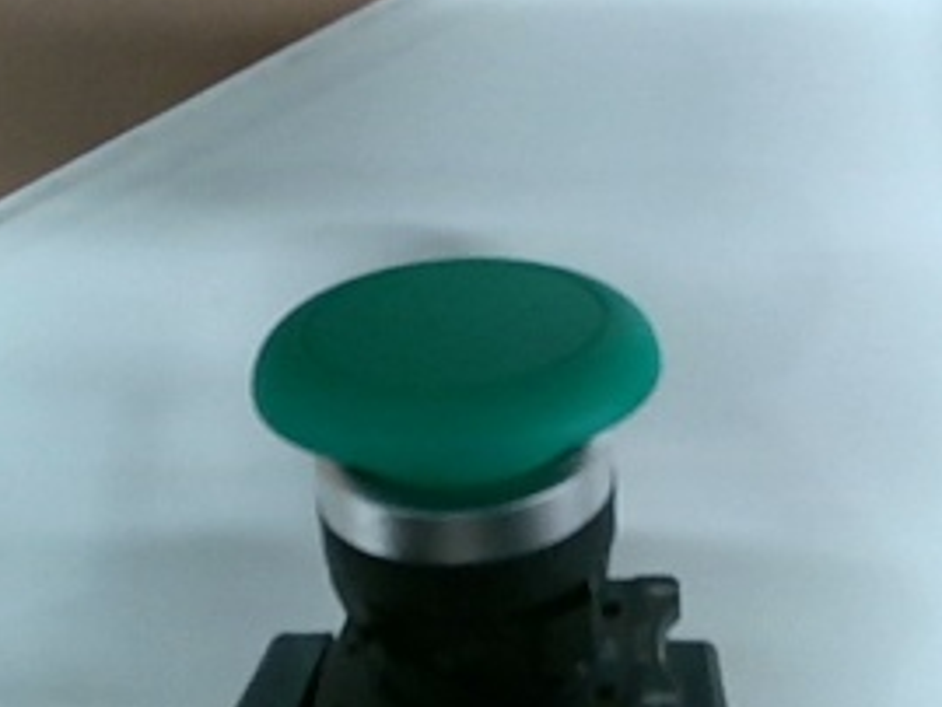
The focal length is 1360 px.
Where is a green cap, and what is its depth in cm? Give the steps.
Location: (446, 379)
Endpoints: (253, 383), (653, 383)
Size in pixels = 653 - 253 = 400 px
True size ≈ 4.2 cm
Distance from the camera = focal length × true size / size in pixels = 1360 × 4.2 / 400 = 14.3 cm
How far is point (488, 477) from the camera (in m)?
0.132
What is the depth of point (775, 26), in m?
0.239
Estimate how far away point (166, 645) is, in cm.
26.7
